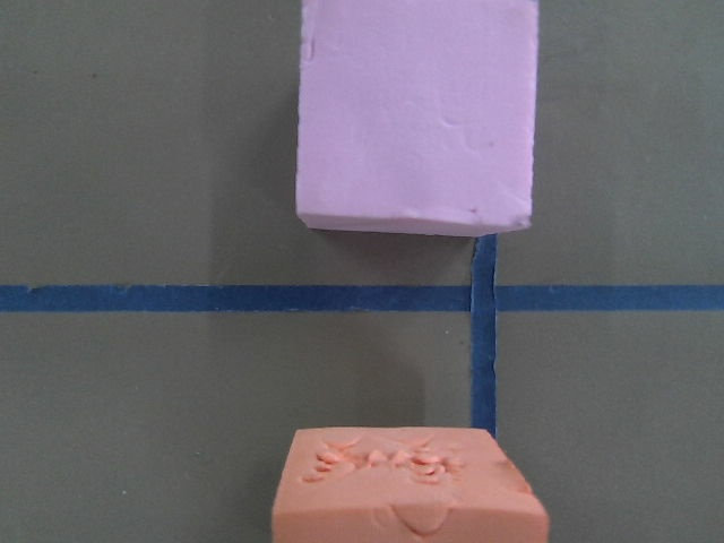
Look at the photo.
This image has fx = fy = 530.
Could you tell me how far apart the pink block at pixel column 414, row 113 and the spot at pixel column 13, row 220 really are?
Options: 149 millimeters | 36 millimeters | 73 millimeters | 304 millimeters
149 millimeters
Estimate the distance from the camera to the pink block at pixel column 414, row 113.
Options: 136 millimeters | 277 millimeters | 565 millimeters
136 millimeters
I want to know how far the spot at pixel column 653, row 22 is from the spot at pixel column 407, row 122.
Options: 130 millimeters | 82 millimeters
130 millimeters
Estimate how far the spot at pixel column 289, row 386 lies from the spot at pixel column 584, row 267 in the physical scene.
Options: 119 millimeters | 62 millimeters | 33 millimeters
119 millimeters
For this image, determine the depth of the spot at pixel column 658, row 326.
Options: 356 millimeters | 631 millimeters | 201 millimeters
201 millimeters
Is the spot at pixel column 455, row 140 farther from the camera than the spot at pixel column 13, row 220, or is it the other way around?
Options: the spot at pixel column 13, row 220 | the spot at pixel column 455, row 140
the spot at pixel column 13, row 220
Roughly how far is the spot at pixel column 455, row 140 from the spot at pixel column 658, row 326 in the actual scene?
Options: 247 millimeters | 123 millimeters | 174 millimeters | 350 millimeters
123 millimeters
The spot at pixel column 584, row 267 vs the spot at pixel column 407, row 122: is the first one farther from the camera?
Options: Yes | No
Yes
